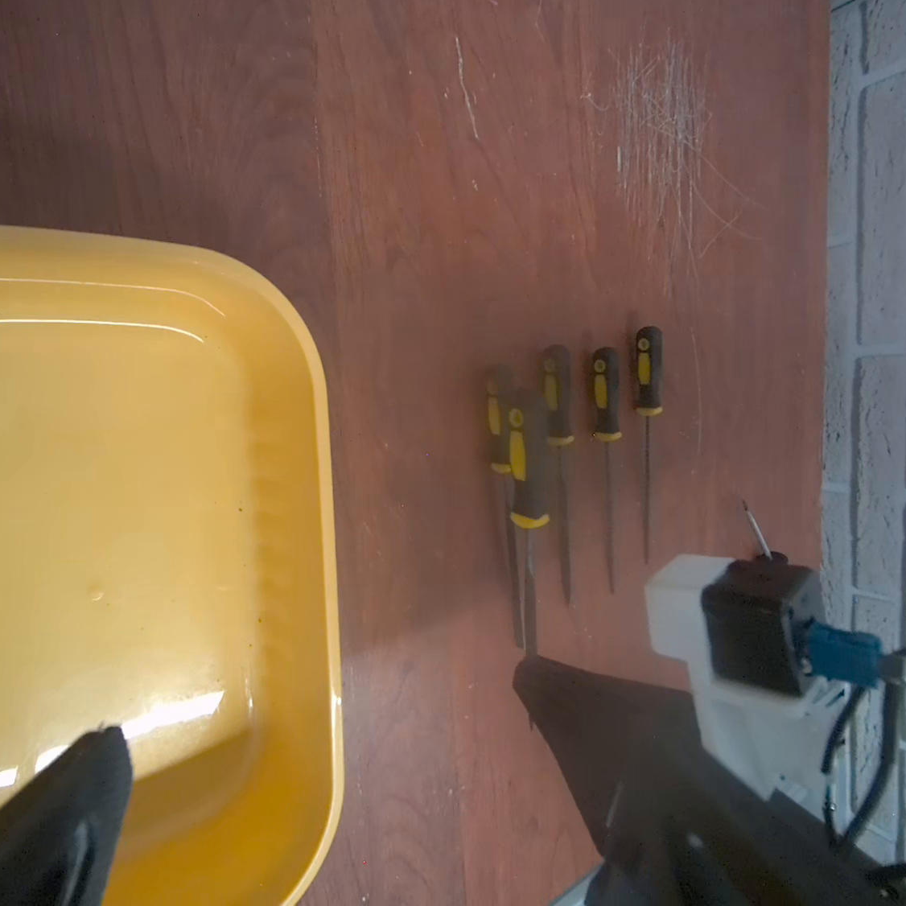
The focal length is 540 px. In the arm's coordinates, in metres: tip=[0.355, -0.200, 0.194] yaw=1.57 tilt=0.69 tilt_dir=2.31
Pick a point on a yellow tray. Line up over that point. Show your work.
Yellow tray: pixel (129, 569)
Going straight down, the gripper lands at: (181, 541)
Offset right in the picture ≈ -0.022 m
Offset up in the picture ≈ -0.009 m
Picture right, in the arm's axes = (cos(yaw), sin(yaw)) = (cos(1.57), sin(1.57)) = (0.001, 1.000)
Picture up, in the arm's axes = (-sin(yaw), cos(yaw)) = (-1.000, 0.001)
Move = offset right × picture right + offset up × picture up = -0.022 × (0.001, 1.000) + (-0.009) × (-1.000, 0.001) = (0.009, -0.022) m
Target = tip + move = (0.355, -0.200) + (0.009, -0.022) = (0.364, -0.222) m
Distance to move = √(0.009² + (-0.022)²) = 0.024 m
Already lined up (within 0.02 m)? 0.024 ≥ 0.02, so no
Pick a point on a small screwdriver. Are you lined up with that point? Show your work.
Small screwdriver: pixel (607, 364)
Going straight down, the gripper lands at: (181, 541)
Offset right in the picture ≈ 0.280 m
Offset up in the picture ≈ 0.088 m
Picture right, in the arm's axes = (cos(yaw), sin(yaw)) = (cos(1.57), sin(1.57)) = (0.001, 1.000)
Picture up, in the arm's axes = (-sin(yaw), cos(yaw)) = (-1.000, 0.001)
Move = offset right × picture right + offset up × picture up = 0.280 × (0.001, 1.000) + 0.088 × (-1.000, 0.001) = (-0.088, 0.280) m
Target = tip + move = (0.355, -0.200) + (-0.088, 0.280) = (0.267, 0.080) m
Distance to move = √((-0.088)² + 0.280²) = 0.294 m
Lined up (within 0.02 m)? 0.294 ≥ 0.02, so no
